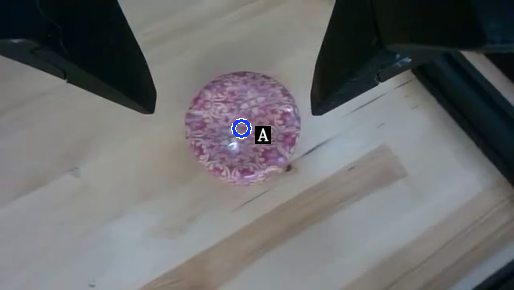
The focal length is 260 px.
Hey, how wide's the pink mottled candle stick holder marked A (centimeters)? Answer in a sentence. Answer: The pink mottled candle stick holder marked A is approximately 6.0 centimeters in width.
